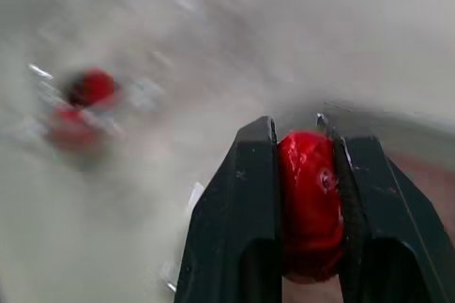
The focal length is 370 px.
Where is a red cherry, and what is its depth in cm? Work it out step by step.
Location: (312, 219)
Edge pixels: (308, 133), (315, 281)
Apparent span = √((315 − 308)² + (281 − 133)²) = 148 px
Real span ≈ 2.9 cm
Distance from the camera = focal length × real span ÷ apparent span = 370 × 2.9 ÷ 148 = 7.2 cm
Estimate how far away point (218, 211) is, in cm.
6.0
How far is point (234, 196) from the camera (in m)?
0.061
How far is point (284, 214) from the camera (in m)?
0.069
